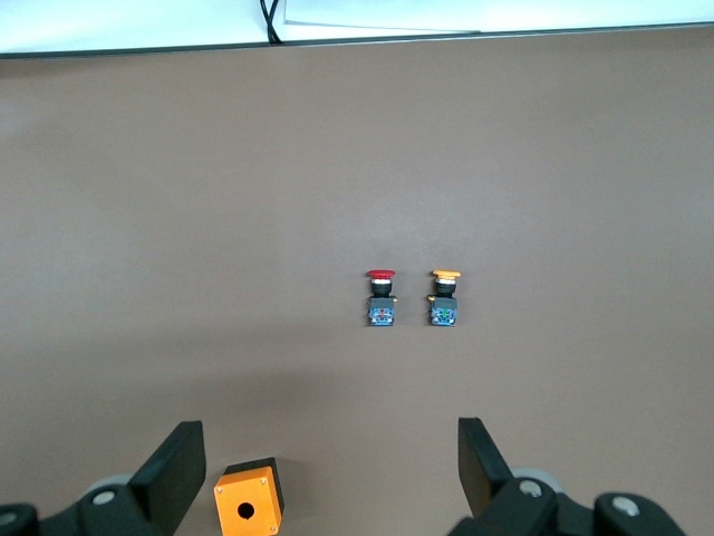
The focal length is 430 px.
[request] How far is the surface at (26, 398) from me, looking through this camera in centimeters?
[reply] 61.5 centimetres
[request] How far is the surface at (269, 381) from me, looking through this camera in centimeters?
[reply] 62.5 centimetres
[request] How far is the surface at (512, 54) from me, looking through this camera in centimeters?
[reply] 63.4 centimetres
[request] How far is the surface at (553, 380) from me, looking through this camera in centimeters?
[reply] 63.5 centimetres
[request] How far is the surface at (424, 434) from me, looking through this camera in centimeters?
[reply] 63.0 centimetres
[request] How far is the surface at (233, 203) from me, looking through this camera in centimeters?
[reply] 62.4 centimetres
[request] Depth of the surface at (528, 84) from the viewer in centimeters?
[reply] 63.5 centimetres
